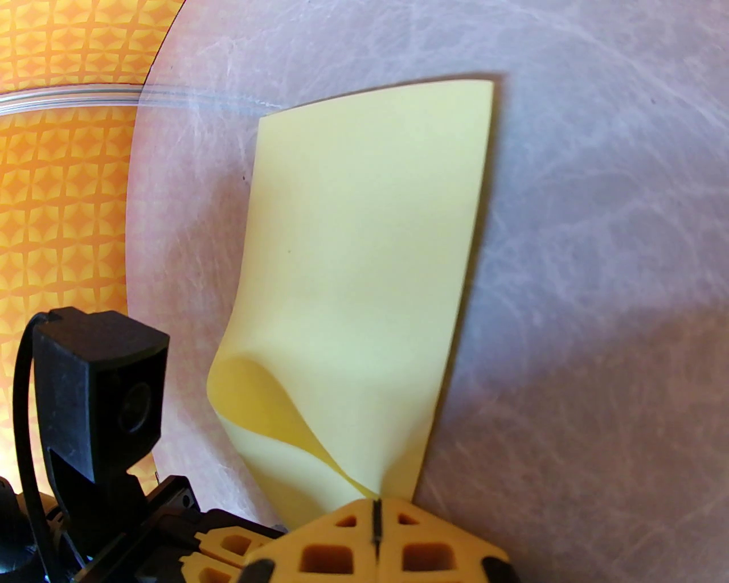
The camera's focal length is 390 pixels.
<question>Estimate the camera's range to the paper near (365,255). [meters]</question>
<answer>0.087 m</answer>
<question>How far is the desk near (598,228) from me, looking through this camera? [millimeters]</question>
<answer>50 mm</answer>
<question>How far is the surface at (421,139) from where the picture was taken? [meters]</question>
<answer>0.073 m</answer>
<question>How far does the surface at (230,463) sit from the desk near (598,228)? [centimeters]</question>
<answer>20.2 cm</answer>
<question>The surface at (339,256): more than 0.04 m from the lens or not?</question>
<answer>yes</answer>
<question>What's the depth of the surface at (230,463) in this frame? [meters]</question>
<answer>0.188 m</answer>
